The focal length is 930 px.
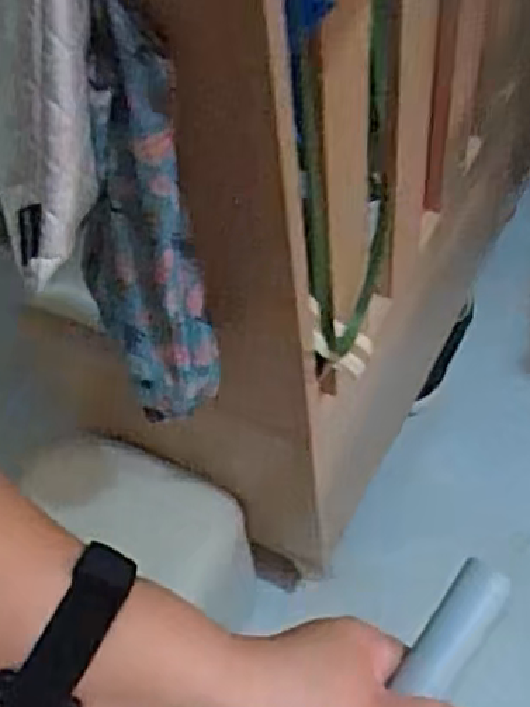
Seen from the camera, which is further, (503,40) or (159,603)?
(503,40)

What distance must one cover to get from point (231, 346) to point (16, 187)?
27.4cm

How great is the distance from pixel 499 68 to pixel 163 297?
0.637m

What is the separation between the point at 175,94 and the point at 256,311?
0.775 ft

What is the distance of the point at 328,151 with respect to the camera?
68.1 cm

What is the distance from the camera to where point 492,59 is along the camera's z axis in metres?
1.070

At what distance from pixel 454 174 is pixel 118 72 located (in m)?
0.622

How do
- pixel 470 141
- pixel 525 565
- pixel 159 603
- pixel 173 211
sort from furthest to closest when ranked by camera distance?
pixel 525 565, pixel 470 141, pixel 173 211, pixel 159 603

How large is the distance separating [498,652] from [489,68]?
81.6 cm

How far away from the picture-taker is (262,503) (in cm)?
108.3

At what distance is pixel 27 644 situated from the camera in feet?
1.168

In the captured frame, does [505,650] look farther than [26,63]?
Yes

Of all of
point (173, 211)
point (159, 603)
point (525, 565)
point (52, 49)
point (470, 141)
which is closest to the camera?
point (159, 603)

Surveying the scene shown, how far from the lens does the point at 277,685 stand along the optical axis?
1.228ft

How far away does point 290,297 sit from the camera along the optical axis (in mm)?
717

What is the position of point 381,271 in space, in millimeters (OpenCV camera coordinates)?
(114, -81, 916)

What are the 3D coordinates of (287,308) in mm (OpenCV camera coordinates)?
(17, -36, 729)

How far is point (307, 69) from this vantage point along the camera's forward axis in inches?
23.47

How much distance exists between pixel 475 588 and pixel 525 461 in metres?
1.030

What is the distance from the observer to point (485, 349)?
1551 millimetres

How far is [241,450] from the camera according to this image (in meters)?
0.979

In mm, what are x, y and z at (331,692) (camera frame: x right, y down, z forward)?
(26, 132, 378)

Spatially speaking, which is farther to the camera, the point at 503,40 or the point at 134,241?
the point at 503,40
